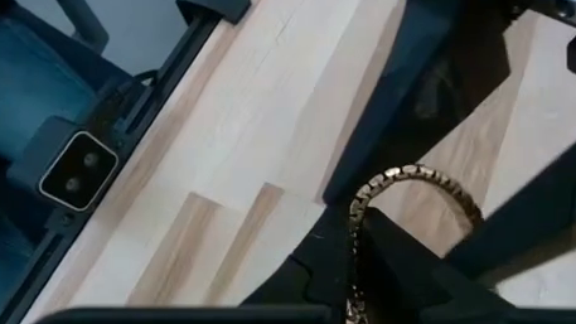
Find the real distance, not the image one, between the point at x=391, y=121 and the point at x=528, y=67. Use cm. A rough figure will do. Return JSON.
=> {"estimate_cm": 23}
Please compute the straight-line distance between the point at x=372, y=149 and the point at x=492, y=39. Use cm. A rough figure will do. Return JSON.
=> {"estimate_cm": 5}
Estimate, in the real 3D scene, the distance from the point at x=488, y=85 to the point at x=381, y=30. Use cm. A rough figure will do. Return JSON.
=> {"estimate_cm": 20}
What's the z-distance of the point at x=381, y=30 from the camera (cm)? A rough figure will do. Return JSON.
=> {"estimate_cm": 31}
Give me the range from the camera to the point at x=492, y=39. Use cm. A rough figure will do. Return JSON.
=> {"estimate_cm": 12}
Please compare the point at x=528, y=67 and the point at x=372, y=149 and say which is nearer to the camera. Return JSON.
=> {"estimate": "point at x=372, y=149"}
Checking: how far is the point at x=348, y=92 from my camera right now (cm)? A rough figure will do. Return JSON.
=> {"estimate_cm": 29}
